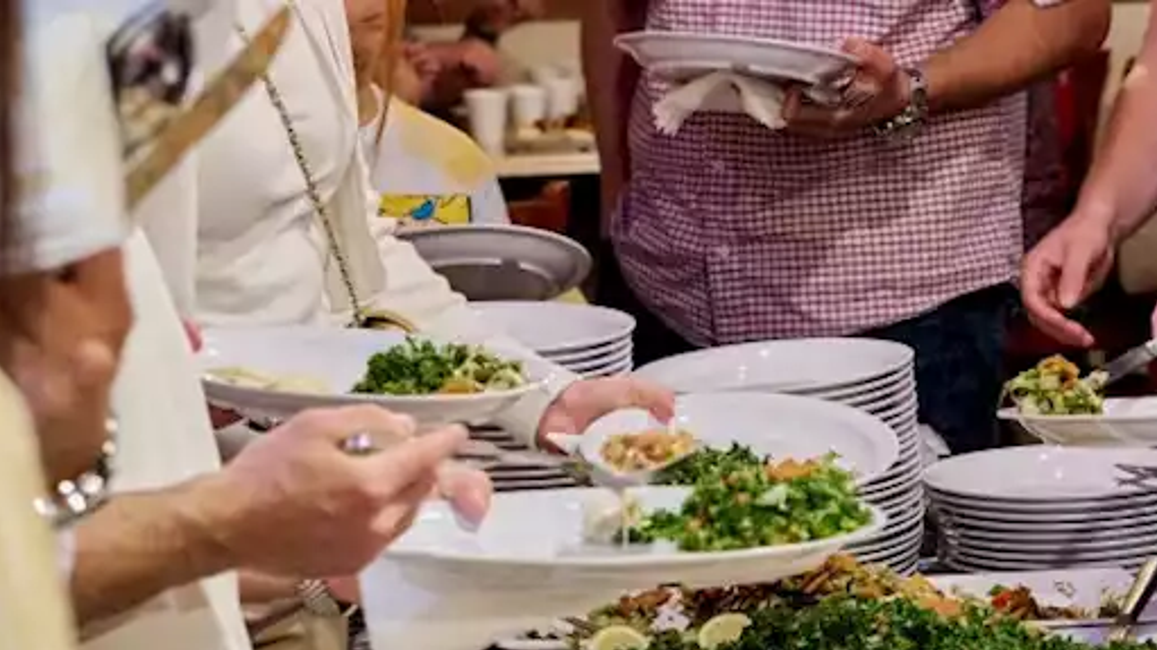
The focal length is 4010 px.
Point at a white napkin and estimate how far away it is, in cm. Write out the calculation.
Pixel: (472, 610)
Edges: (370, 628), (660, 580)
Apparent span = sqrt((660 - 370)**2 + (628 - 580)**2) = 294 px
Real span ~ 17.0 cm
Depth = focal length * real span / apparent span = 4010 * 17.0 / 294 = 231.9 cm
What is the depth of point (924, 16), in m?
3.326
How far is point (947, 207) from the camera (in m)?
3.427
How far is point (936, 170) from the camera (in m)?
3.405
